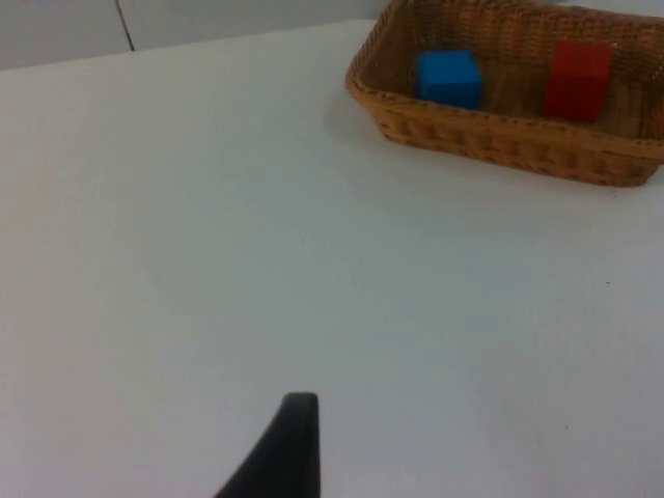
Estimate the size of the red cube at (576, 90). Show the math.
Real size: about 6.9 cm
Edge pixels: (572, 120), (583, 42)
Size in pixels = sqrt((583 - 572)^2 + (120 - 42)^2) = 79 px
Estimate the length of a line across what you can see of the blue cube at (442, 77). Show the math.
Real size: about 5.4 cm
Edge pixels: (418, 76), (480, 80)
Size in pixels = sqrt((480 - 418)^2 + (80 - 76)^2) = 62 px
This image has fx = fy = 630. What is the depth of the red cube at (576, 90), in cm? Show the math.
Distance = focal length * real size / size in pixels = 630 * 6.9 / 79 = 55.0 cm
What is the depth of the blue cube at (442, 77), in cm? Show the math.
Distance = focal length * real size / size in pixels = 630 * 5.4 / 62 = 54.9 cm
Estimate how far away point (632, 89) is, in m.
0.622
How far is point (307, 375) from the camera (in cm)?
44.6
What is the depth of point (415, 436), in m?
0.414
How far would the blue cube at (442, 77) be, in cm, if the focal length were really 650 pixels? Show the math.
Distance = focal length * real size / size in pixels = 650 * 5.4 / 62 = 56.6 cm
